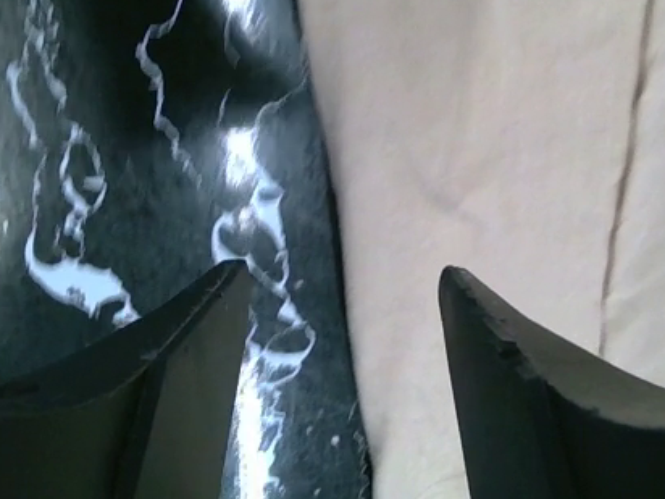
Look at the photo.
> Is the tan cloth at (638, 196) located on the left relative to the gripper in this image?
Nope.
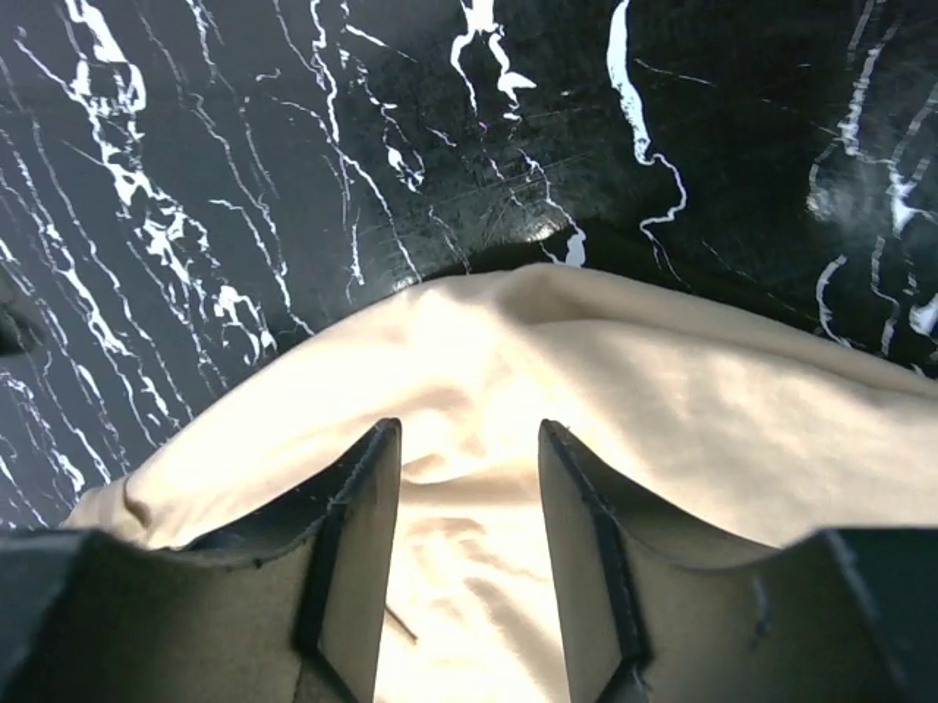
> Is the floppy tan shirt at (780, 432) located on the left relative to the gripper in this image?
Nope.
